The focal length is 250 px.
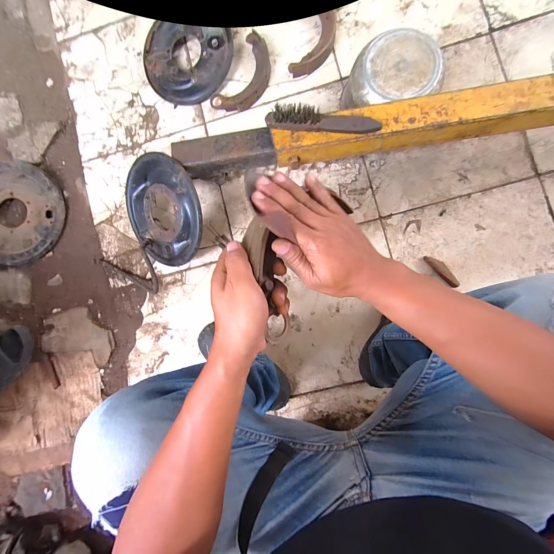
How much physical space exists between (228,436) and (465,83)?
3.092 feet

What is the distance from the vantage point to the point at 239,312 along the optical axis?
0.776 ft

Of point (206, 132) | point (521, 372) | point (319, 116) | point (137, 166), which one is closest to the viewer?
point (521, 372)

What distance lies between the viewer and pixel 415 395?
0.318m

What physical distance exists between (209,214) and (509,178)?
0.801 m

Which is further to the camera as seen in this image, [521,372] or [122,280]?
[122,280]

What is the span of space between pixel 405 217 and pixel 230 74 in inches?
24.69

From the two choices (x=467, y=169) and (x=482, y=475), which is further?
(x=467, y=169)

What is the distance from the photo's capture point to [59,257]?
77.7 cm

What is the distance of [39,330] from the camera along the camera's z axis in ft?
2.476

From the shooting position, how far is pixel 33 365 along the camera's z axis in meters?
0.737

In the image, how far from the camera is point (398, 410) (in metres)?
0.325

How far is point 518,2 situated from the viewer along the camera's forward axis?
0.645m

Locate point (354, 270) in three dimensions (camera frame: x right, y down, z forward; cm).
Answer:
(7.8, -0.7, 25.9)

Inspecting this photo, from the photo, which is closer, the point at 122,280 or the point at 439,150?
the point at 439,150

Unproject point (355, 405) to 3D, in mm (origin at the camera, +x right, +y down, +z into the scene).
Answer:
(203, 335, 663)

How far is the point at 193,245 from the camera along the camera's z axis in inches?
24.19

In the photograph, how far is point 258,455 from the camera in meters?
0.314

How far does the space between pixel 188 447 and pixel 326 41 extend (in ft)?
3.025

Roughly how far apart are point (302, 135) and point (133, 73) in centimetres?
61.1

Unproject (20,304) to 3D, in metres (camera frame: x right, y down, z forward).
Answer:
(-0.772, 0.082, 0.766)

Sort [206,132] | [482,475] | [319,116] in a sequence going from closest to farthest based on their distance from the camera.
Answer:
[482,475] → [319,116] → [206,132]

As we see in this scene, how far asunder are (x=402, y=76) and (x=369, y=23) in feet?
0.894
